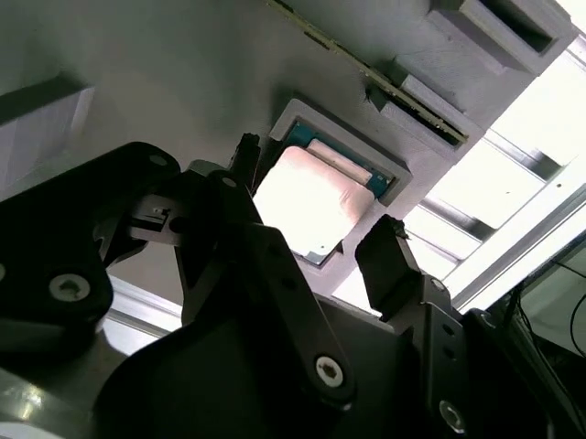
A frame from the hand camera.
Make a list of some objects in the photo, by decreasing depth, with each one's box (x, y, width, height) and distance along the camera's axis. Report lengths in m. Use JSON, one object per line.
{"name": "gray plastic block", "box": [269, 99, 143, 107], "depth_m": 0.144}
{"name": "gray plastic block", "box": [371, 62, 113, 101], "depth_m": 0.115}
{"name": "gray plastic block", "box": [428, 0, 150, 76], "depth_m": 0.110}

